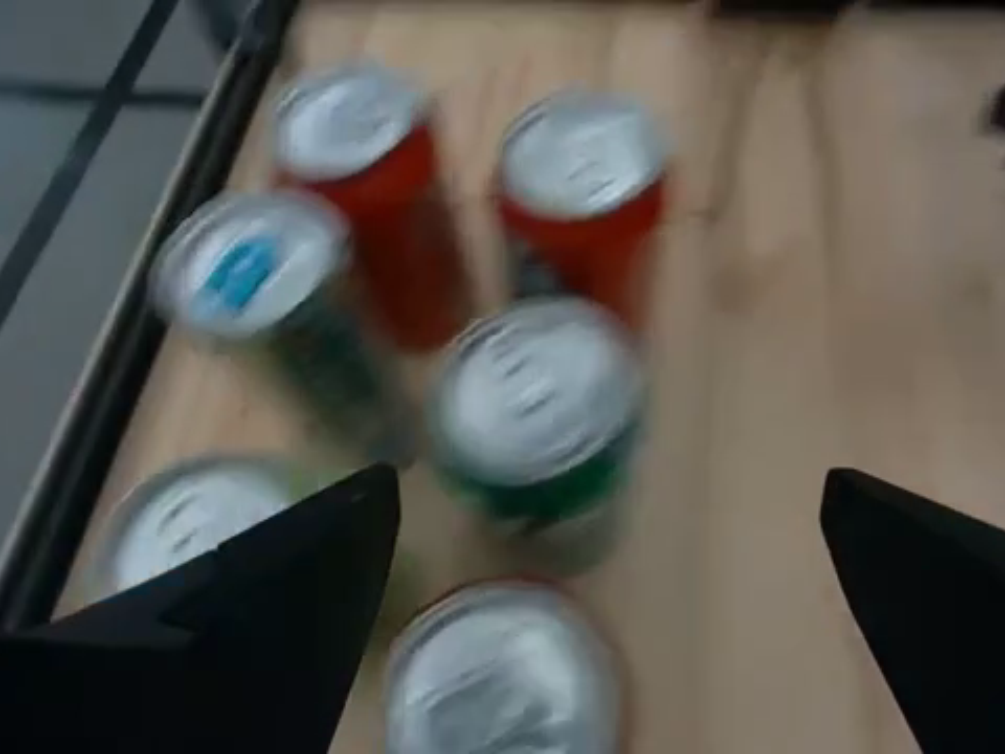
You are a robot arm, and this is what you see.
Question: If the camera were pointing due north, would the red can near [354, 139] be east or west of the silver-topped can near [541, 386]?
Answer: West

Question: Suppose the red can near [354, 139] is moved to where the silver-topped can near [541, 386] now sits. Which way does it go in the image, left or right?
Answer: Right

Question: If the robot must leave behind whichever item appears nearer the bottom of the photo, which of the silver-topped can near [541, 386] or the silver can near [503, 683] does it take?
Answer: The silver-topped can

